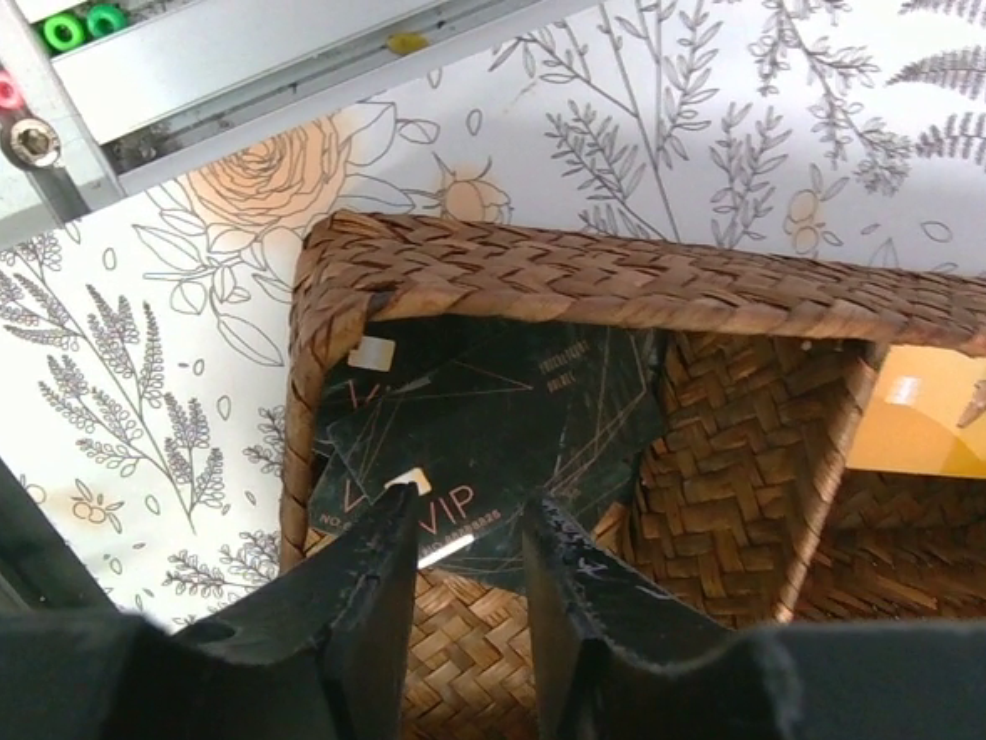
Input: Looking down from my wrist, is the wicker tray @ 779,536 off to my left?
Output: no
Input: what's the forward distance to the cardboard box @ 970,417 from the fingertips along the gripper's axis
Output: approx. 5.7 centimetres
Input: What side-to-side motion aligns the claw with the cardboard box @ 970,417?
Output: right 15.2 centimetres
